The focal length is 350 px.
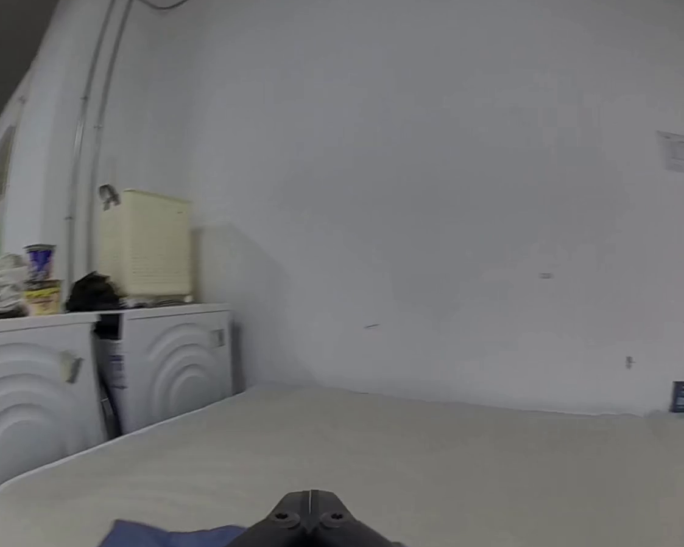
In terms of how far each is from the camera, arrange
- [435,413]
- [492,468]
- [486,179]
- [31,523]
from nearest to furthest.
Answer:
[31,523], [492,468], [435,413], [486,179]

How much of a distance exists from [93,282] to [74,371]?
0.505 metres

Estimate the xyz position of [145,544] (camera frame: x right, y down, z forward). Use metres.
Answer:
(-0.276, 0.374, 0.328)

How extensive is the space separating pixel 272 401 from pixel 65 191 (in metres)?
1.620

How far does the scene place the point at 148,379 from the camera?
98.2 centimetres

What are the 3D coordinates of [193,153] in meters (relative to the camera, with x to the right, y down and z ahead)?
(-0.798, -0.706, 1.778)

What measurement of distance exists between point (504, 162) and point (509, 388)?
0.818 metres

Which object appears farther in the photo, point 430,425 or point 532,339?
point 532,339

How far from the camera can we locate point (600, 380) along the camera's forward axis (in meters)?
0.983

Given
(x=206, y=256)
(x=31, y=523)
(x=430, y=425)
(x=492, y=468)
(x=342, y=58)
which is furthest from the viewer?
(x=206, y=256)

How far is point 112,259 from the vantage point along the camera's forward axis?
49.41 inches

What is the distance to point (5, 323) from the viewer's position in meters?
0.565

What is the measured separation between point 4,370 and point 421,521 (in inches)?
38.22

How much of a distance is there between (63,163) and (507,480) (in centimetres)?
232.0

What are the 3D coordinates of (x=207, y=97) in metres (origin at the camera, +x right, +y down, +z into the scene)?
(-0.732, -1.051, 1.776)

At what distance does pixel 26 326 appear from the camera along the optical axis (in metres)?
0.621

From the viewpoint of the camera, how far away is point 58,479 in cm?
45.4

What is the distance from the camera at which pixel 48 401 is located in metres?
0.642

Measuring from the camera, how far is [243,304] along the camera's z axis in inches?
62.04

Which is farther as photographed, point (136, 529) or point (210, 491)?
point (210, 491)

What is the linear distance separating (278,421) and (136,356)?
50.6cm

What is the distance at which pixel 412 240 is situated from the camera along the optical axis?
1300mm

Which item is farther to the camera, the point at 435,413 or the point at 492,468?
the point at 435,413
